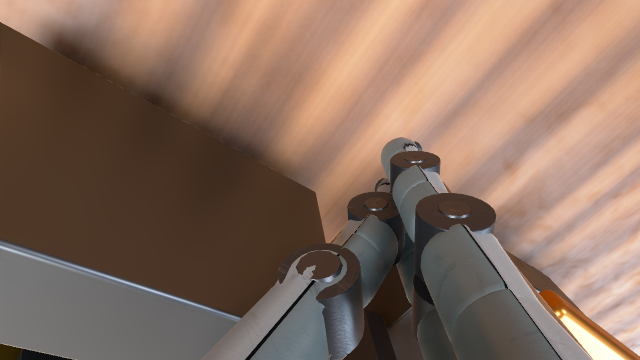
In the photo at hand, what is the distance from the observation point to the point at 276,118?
0.659 feet

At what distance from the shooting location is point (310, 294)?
2.68 inches

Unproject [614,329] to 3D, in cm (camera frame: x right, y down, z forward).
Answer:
(35.5, 18.0, 38.3)

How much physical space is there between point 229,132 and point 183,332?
0.131 meters

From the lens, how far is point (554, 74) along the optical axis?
0.208 m

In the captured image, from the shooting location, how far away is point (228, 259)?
0.114 metres

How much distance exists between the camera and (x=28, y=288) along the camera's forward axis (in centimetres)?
8.2

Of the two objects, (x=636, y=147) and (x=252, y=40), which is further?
(x=636, y=147)

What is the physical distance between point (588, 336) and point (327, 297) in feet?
0.536

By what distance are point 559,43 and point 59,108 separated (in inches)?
10.53

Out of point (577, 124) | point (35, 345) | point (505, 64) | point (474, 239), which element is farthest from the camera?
point (577, 124)

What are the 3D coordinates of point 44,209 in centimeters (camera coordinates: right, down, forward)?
(-7.5, 0.8, 8.7)

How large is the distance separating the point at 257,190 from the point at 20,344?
0.326 feet

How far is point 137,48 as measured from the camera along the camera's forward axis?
17.2 centimetres

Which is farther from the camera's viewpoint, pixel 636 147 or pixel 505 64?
pixel 636 147

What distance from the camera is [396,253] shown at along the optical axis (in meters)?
0.094

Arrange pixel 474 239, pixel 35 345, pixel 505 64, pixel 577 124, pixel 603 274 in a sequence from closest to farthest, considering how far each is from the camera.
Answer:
pixel 474 239
pixel 35 345
pixel 505 64
pixel 577 124
pixel 603 274

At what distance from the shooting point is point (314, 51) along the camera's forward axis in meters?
0.183

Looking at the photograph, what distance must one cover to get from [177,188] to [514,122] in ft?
0.723

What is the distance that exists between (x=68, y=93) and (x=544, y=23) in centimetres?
25.4

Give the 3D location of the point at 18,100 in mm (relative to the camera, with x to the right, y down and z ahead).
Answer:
(-106, -28, 112)

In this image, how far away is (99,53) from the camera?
171 millimetres

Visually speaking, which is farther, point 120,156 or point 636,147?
point 636,147
